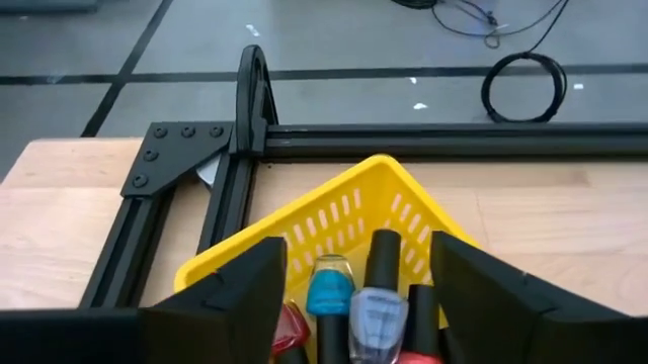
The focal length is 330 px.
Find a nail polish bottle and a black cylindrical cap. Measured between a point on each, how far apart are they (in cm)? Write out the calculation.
Nail polish bottle: pixel (379, 307), depth ≈ 14.5 cm
Black cylindrical cap: pixel (383, 259), depth ≈ 15.8 cm
Gap in the image plane ≈ 1.9 cm
Depth gap = 15.8 - 14.5 = 1.3 cm
Total distance = sqrt(gap in the image plane^2 + depth gap^2) = sqrt(1.9^2 + 1.3^2) = 2.3 cm
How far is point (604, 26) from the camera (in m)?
1.708
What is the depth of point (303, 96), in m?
1.529
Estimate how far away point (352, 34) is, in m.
1.778
